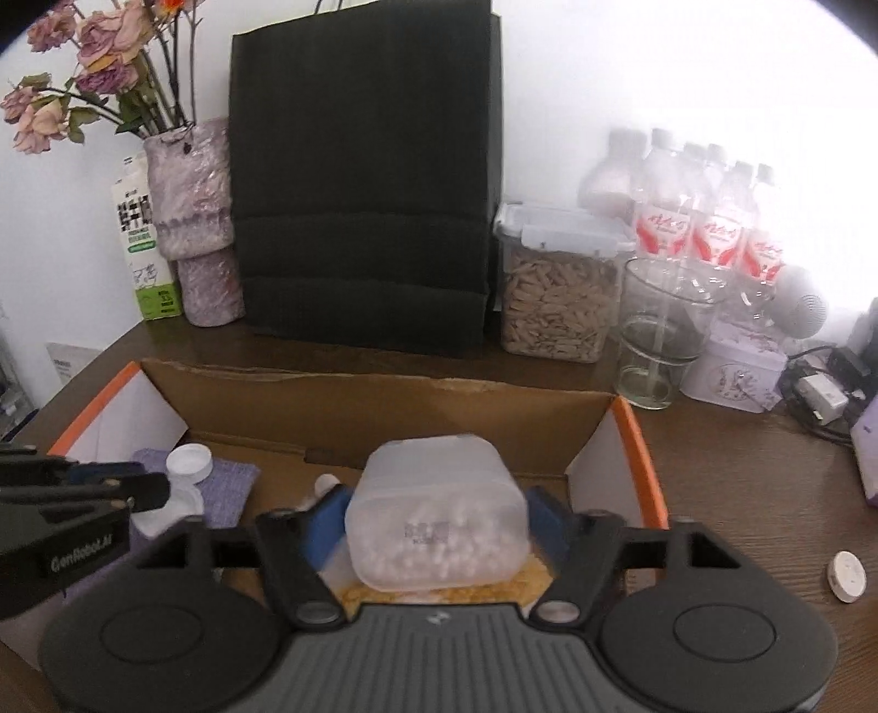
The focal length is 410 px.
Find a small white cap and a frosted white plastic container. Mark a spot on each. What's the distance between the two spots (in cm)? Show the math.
Small white cap: at (190, 464), depth ≈ 21.1 cm
Frosted white plastic container: at (437, 511), depth ≈ 11.6 cm
Difference across the image ≈ 14.9 cm
Depth difference = 21.1 - 11.6 = 9.5 cm
Total distance = sqrt(difference across the image^2 + depth difference^2) = sqrt(14.9^2 + 9.5^2) = 17.7 cm
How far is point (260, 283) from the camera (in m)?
0.381
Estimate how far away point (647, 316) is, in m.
0.294
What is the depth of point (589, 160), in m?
0.344
